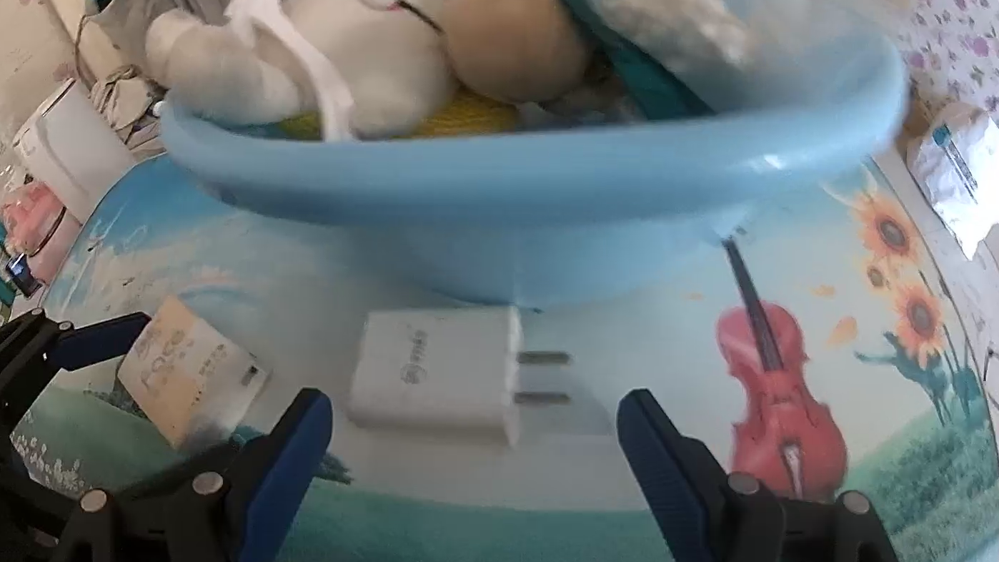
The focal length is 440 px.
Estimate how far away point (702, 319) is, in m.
0.14
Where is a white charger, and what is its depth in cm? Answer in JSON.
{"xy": [430, 371], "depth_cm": 12.2}
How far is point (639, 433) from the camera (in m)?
0.10
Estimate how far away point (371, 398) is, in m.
0.12
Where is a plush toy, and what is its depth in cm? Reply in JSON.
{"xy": [514, 41], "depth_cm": 10.5}
